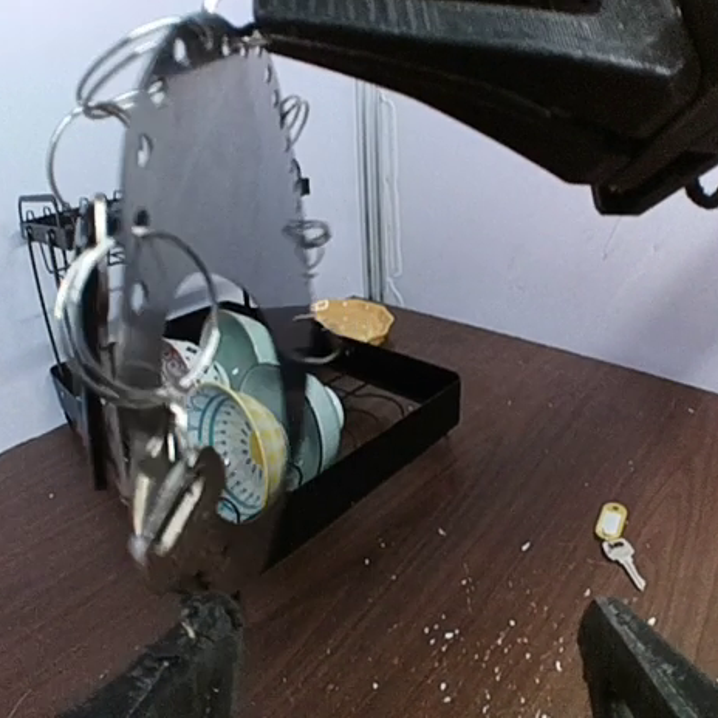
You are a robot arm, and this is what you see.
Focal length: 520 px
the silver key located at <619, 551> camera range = 37.0 cm
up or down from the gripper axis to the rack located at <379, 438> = Down
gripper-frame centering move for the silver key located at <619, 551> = Right: 16.4 cm; down: 20.6 cm
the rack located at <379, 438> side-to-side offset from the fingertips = Left: 2.6 cm
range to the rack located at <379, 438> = 40.2 cm
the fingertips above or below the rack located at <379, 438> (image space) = Below
